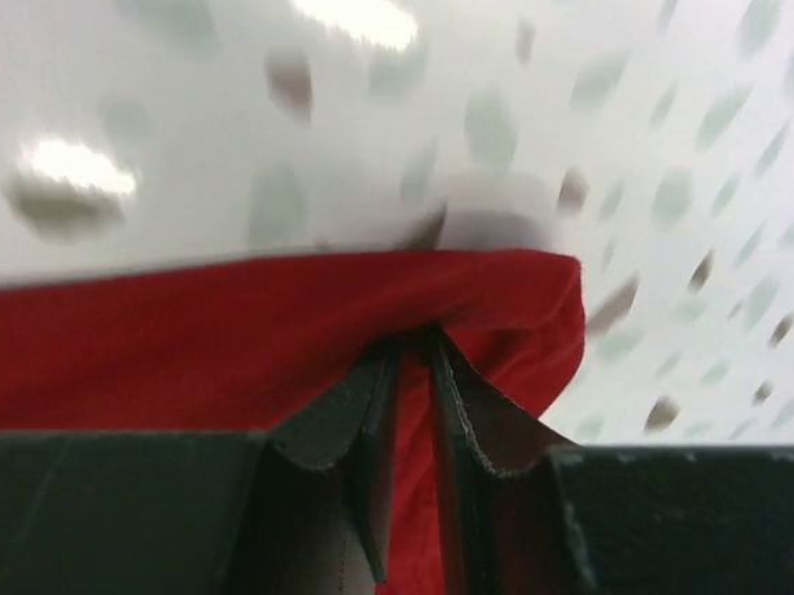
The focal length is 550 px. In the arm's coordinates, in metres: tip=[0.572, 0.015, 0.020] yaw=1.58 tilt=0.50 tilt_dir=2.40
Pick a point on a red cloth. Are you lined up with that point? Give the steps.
Red cloth: at (231, 345)
Spot straight below the gripper: (410, 337)
Gap right in the picture ~ -0.046 m
Gap up in the picture ~ 0.009 m
Picture right, in the arm's axes = (cos(yaw), sin(yaw)) = (cos(1.58), sin(1.58)) = (-0.009, 1.000)
Picture up, in the arm's axes = (-sin(yaw), cos(yaw)) = (-1.000, -0.009)
Move = gap right * picture right + gap up * picture up = -0.046 * (-0.009, 1.000) + 0.009 * (-1.000, -0.009) = (-0.009, -0.046) m
Goal = tip + move = (0.572, 0.015) + (-0.009, -0.046) = (0.563, -0.031) m
Length of the move = sqrt((-0.009)**2 + (-0.046)**2) = 0.047 m
Lined up (within 0.02 m)? 0.047 >= 0.02, so no
